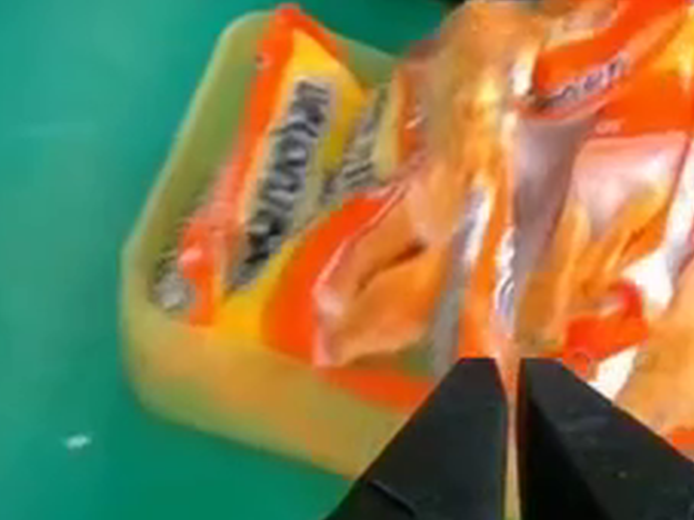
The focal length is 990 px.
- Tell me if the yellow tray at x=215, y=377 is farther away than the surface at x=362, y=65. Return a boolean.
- False
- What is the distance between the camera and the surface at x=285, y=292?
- About 25.6cm.
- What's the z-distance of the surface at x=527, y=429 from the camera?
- About 9.0cm.
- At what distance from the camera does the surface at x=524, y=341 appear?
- About 24.9cm.
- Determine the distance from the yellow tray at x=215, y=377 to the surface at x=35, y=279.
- About 8.1cm.
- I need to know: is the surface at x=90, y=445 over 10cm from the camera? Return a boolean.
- True
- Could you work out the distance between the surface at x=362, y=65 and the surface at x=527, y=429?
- About 26.1cm.
